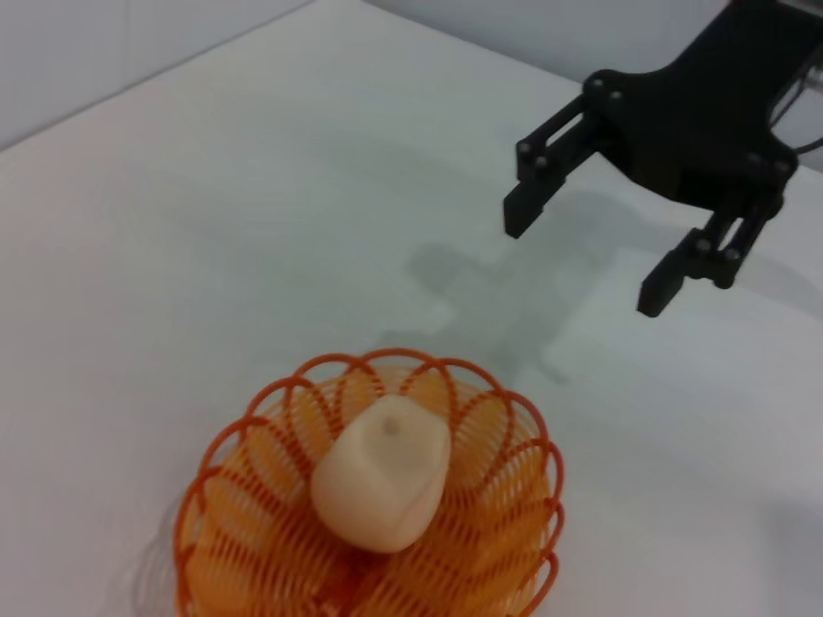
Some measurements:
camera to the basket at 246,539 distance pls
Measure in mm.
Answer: It's 303mm away.
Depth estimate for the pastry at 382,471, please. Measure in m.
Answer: Depth: 0.308m.
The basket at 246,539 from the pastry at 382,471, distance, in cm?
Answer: 5.8cm
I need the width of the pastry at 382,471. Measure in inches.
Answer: Best guess: 1.9in.
